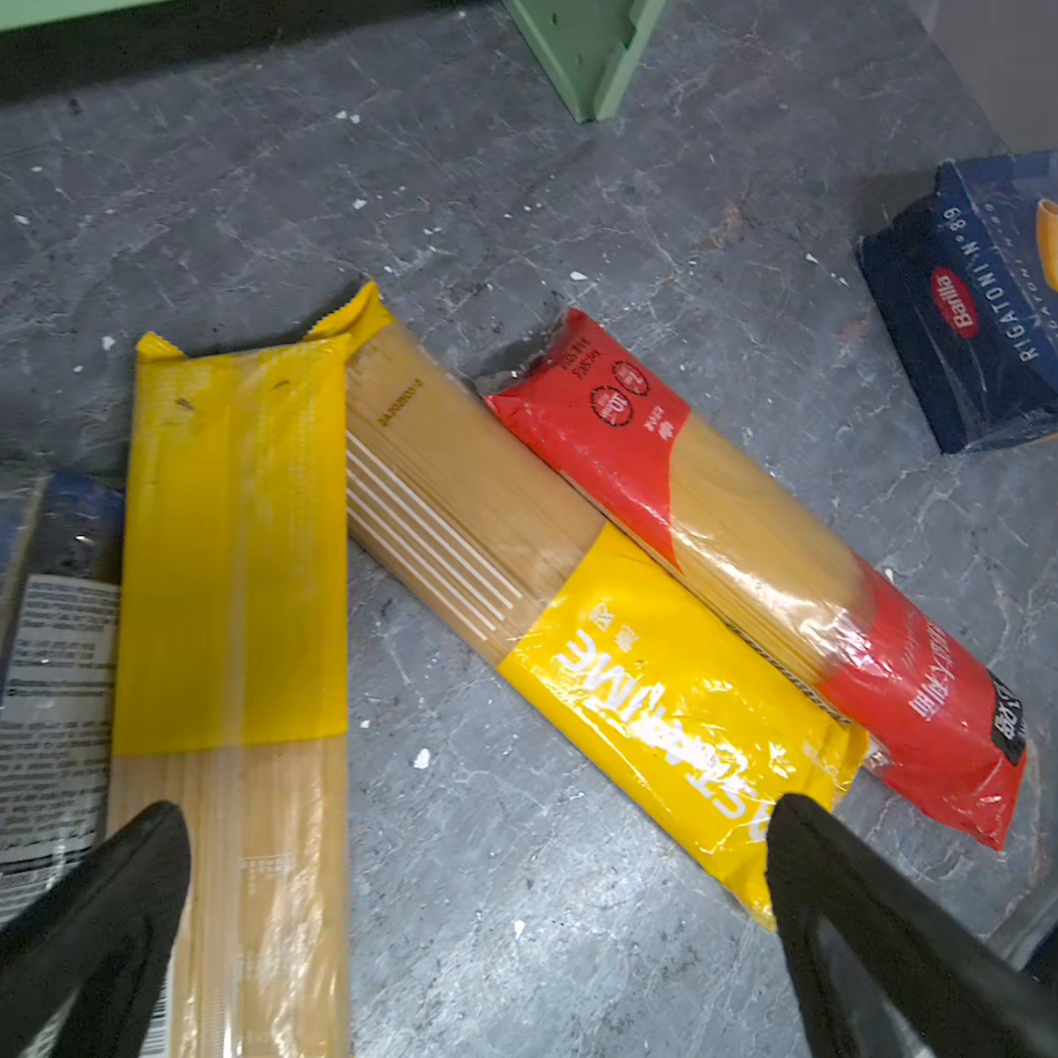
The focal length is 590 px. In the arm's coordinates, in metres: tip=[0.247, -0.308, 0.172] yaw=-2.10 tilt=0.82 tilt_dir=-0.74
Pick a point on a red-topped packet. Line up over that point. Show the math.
Red-topped packet: at (595, 413)
Spot straight below the gripper: (392, 769)
Error right in the picture ≈ 0.080 m
Error up in the picture ≈ 0.136 m
Picture right, in the arm's axes = (cos(yaw), sin(yaw)) = (cos(-2.10), sin(-2.10)) = (-0.505, -0.863)
Picture up, in the arm's axes = (-sin(yaw), cos(yaw)) = (0.863, -0.505)
Move = error right · picture right + error up · picture up = 0.080 · (-0.505, -0.863) + 0.136 · (0.863, -0.505) = (0.077, -0.138) m
Goal = tip + move = (0.247, -0.308) + (0.077, -0.138) = (0.324, -0.446) m
Length of the move = √(0.077² + (-0.138)²) = 0.158 m
Lined up already (within 0.02 m)? 0.158 ≥ 0.02, so no
